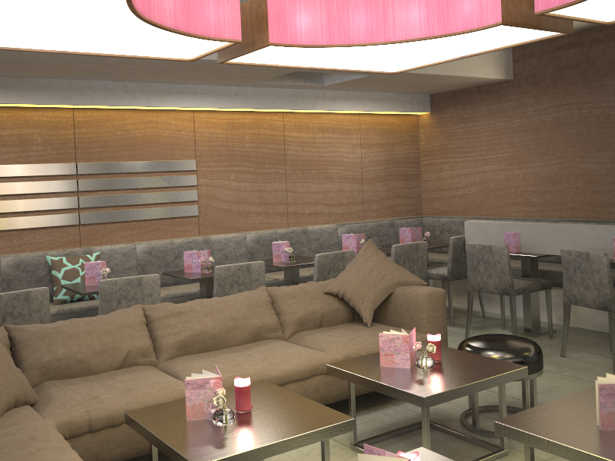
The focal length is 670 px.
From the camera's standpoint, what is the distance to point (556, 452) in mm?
2291

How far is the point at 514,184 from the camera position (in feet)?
21.6

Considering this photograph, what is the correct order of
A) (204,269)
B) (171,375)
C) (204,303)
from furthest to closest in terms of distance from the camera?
(204,269) → (204,303) → (171,375)

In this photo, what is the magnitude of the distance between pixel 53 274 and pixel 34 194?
66 centimetres

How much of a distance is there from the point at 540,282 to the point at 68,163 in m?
3.81

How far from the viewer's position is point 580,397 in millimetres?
2709

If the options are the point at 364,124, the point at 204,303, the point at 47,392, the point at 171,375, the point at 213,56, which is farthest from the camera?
the point at 364,124

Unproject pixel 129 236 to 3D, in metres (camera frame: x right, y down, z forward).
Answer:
(-1.51, 0.05, 5.65)

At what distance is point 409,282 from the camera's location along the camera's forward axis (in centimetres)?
420

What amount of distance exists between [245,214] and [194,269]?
4.50 ft

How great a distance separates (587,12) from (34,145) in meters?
4.13

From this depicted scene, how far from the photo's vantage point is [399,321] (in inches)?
164

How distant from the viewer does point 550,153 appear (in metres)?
6.24

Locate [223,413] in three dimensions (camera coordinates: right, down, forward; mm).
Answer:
(-314, 678, 2521)

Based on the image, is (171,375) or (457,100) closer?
(171,375)

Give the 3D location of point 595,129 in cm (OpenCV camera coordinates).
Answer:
(248, -87, 586)

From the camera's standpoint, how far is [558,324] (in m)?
5.75

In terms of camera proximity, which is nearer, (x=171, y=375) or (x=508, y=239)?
(x=171, y=375)

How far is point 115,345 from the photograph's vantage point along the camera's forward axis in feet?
11.1

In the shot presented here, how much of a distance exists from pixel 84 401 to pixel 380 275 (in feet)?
6.40

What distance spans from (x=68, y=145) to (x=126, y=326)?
2408mm

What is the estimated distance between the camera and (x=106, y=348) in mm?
3351
